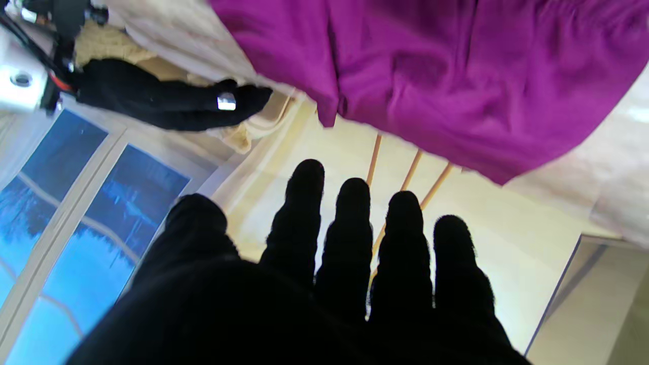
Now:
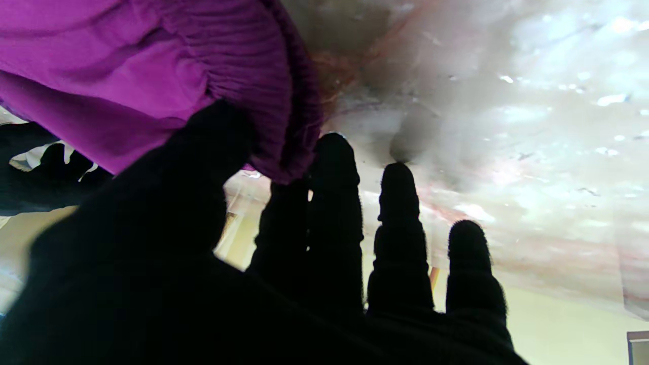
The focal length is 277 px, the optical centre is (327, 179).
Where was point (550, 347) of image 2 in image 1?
[521, 236]
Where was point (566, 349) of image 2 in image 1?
[532, 240]
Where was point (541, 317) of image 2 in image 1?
[523, 216]
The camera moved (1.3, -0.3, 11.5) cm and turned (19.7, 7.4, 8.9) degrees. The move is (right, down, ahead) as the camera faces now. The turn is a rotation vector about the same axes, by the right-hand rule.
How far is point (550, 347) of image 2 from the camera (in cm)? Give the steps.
In image 1: (521, 236)
Lens distortion: small
With the camera's turn undone = (521, 236) rotated by (-19.7, -7.4, -8.9) degrees = (504, 306)
Parallax in x = 504 - 550 = -46 px
Pixels from centre = 504 - 327 = 177 px
Depth = (focal length * move right - pixels from centre * move ahead) / parallax = (277 * 1.3 - 177 * 11.5) / (-46) = (360.1 - 2035.5) / (-46) = -1675.4 / (-46) = 36.4 cm
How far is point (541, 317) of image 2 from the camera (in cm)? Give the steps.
In image 1: (523, 216)
Lens distortion: small
With the camera's turn undone = (523, 216) rotated by (-19.7, -7.4, -8.9) degrees = (498, 284)
Parallax in x = 498 - 541 = -43 px
Pixels from centre = 498 - 327 = 171 px
Depth = (focal length * move right - pixels from centre * move ahead) / parallax = (277 * 1.3 - 171 * 11.5) / (-43) = (360.1 - 1966.5) / (-43) = -1606.4 / (-43) = 37.4 cm
